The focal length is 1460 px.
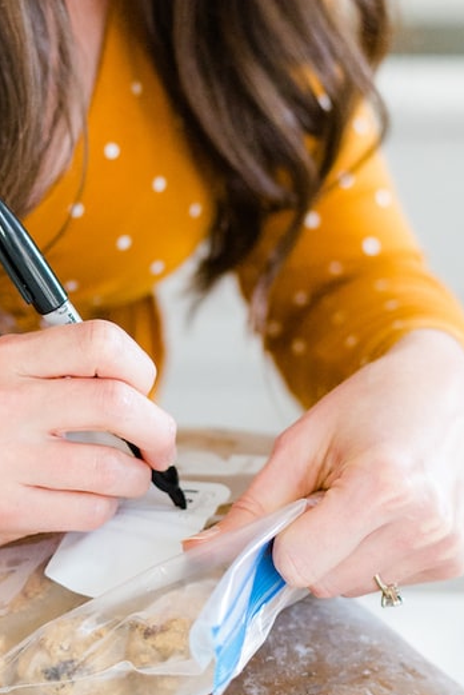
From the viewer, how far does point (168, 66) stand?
0.99m

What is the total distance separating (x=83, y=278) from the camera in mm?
1032

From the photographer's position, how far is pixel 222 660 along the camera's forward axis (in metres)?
0.62

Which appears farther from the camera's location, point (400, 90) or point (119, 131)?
point (400, 90)

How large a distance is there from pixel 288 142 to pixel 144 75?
11cm

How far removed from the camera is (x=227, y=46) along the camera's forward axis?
1.00 meters

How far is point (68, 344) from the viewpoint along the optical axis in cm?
70

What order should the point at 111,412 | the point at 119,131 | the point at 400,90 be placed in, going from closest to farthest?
the point at 111,412
the point at 119,131
the point at 400,90

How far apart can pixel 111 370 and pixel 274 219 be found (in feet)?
1.30

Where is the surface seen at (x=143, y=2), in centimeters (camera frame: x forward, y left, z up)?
(98, 6, 23)

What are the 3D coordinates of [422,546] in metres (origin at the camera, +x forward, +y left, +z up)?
(0.74, -0.10, -0.10)

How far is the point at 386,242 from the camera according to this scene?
105 centimetres

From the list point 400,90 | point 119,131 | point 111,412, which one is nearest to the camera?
point 111,412

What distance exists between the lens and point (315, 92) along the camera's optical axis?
3.43 ft

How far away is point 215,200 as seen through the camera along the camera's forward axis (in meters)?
1.05

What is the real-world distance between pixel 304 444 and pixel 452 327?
0.21 metres

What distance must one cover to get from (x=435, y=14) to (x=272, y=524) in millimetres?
1850

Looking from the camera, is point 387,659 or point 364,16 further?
point 364,16

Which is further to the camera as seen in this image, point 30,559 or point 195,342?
point 195,342

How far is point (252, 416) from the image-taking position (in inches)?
93.0

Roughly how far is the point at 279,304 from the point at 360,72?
18cm

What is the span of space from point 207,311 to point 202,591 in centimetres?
166

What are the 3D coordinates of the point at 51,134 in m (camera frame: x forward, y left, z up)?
(0.91, 0.11, 0.13)
